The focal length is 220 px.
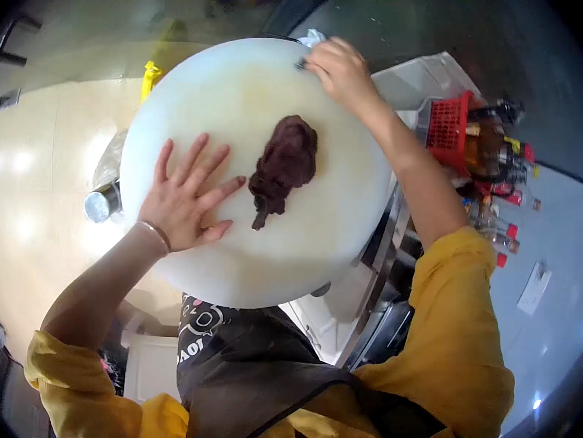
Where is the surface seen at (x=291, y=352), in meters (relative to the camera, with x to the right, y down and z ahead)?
(0.001, 0.223, 0.328)

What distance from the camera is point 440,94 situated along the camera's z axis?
1.234 ft

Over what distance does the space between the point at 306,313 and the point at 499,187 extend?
0.868m

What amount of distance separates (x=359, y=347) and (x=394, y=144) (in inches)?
24.02

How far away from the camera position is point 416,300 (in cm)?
22.7

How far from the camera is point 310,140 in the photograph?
0.849 feet

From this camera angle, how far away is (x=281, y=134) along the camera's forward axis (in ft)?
0.806

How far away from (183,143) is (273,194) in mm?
129

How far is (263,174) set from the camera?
0.249 meters

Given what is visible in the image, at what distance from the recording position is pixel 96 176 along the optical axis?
0.322 metres

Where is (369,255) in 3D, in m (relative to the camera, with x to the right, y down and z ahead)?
(0.225, 0.104, 0.616)

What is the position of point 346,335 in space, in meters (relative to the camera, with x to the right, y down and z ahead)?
(0.183, 0.383, 0.654)

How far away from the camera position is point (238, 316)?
45.7 centimetres

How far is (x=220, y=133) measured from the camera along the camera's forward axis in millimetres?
250

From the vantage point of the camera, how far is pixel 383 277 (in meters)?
0.531
